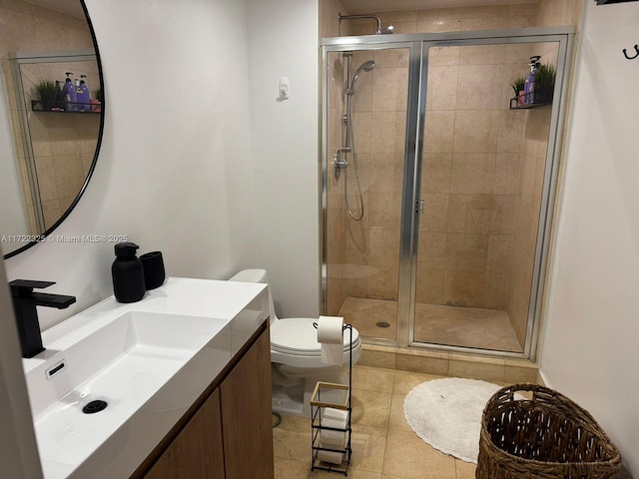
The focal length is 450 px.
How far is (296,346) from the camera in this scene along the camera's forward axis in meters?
2.32

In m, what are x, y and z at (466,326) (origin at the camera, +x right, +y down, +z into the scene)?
(1.04, 0.62, 3.17)

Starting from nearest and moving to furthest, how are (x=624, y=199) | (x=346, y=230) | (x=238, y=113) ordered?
1. (x=624, y=199)
2. (x=238, y=113)
3. (x=346, y=230)

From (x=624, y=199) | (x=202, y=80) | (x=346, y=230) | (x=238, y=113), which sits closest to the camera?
(x=624, y=199)

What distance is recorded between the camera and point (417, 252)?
297cm

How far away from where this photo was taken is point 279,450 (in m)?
2.28

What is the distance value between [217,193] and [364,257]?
128 cm

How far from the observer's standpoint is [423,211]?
299 centimetres

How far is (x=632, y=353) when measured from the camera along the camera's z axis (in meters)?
1.58

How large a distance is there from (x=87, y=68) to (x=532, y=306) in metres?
2.65

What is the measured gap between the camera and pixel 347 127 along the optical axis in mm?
3027

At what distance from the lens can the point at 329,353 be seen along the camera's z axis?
216cm

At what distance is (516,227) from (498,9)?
1621 mm

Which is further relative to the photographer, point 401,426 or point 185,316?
point 401,426

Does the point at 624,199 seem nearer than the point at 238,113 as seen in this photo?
Yes

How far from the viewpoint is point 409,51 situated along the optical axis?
2648 millimetres

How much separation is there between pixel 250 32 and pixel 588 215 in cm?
209

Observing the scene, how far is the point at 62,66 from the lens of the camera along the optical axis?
4.53ft

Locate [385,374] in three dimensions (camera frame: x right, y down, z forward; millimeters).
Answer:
(436, 888, 2943)

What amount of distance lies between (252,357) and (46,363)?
2.20 feet

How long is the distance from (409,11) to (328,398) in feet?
9.36

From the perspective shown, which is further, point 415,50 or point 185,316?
point 415,50

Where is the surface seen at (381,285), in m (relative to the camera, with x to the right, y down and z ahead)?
(0.45, 0.33, 3.22)
